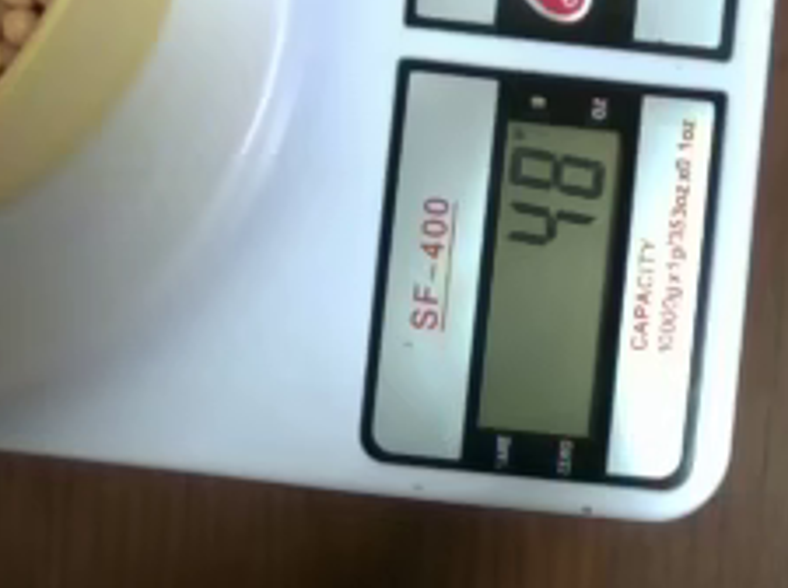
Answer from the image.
Would you say the display seen at (562, 159) is wider than 0.9 centimeters? Return JSON.
Answer: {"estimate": true}
Distance of the scale seen at (365, 281) from the lens in cm? Return JSON.
Answer: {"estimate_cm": 19.4}
I'd like the distance from the camera to the display seen at (562, 159). Measure in cm. Return JSON.
Answer: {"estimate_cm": 19.6}
What is the real-world size of the display seen at (562, 159) at its longest in cm? Return JSON.
Answer: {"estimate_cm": 5.2}
How much distance lies between the scale seen at (365, 281) and the display seen at (562, 159), point to point in cm? Return JSON.
Answer: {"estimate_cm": 4.0}
